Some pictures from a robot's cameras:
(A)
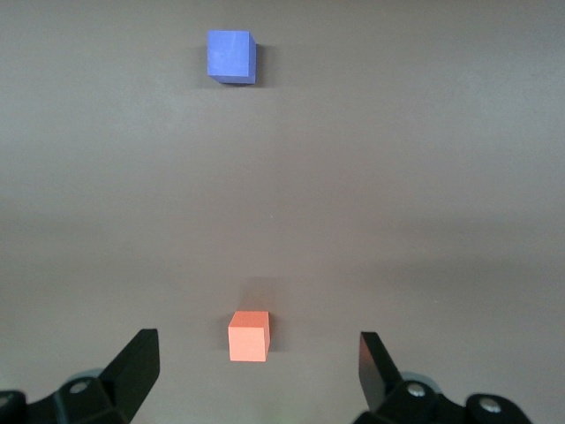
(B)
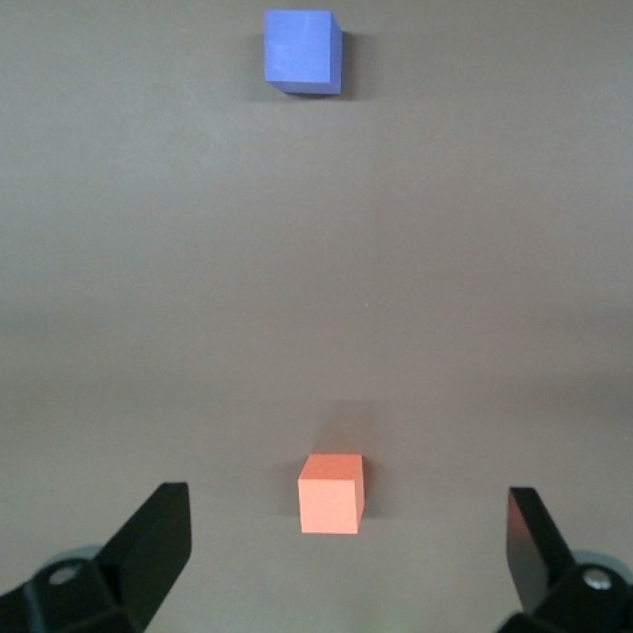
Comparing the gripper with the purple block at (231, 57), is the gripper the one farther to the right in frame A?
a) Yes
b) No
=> a
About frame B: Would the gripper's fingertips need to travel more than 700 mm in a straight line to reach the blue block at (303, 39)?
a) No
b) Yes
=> a
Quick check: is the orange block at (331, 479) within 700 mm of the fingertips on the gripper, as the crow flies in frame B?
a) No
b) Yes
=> b
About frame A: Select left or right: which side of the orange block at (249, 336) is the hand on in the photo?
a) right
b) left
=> a
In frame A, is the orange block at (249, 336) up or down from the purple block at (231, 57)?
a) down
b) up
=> a
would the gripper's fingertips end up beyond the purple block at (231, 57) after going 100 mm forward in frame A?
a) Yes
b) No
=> b
